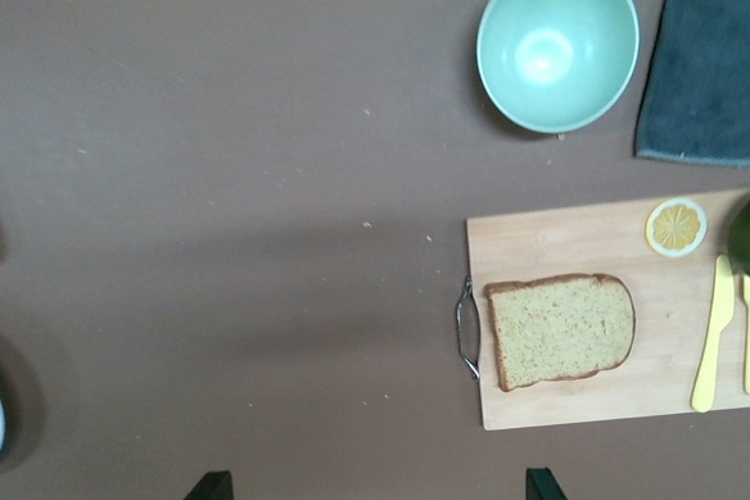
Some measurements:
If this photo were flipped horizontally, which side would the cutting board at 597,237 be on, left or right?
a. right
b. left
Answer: b
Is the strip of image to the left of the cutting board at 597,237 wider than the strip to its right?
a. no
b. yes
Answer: b
